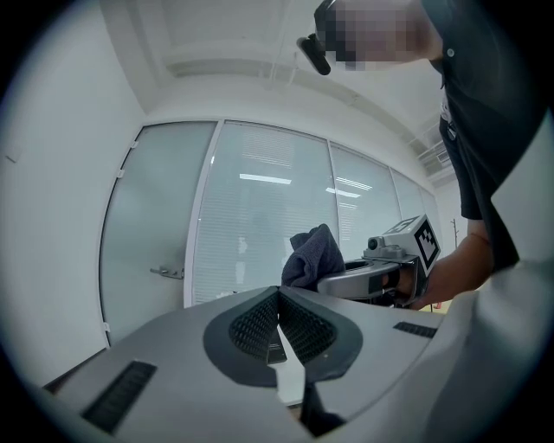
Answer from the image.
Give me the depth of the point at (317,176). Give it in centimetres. 105.0 centimetres
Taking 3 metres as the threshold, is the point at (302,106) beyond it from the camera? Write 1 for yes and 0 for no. 0
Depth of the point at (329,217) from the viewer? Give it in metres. 0.996 metres
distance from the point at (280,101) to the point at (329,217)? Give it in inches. 55.0 inches
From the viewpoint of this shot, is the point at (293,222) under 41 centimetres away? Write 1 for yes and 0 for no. 0
